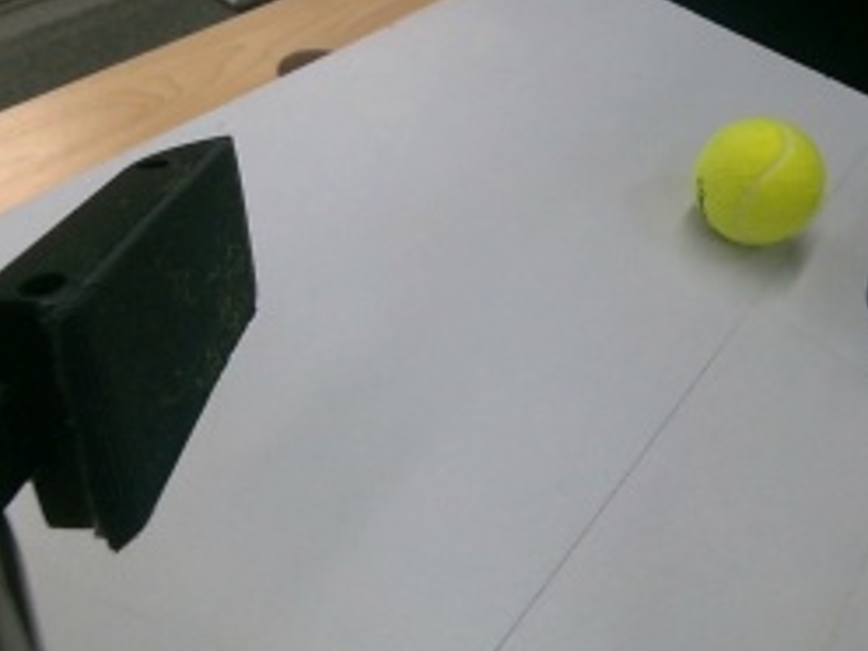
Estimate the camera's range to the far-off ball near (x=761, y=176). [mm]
About 373 mm
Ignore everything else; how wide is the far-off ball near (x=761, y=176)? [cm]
About 6.3 cm
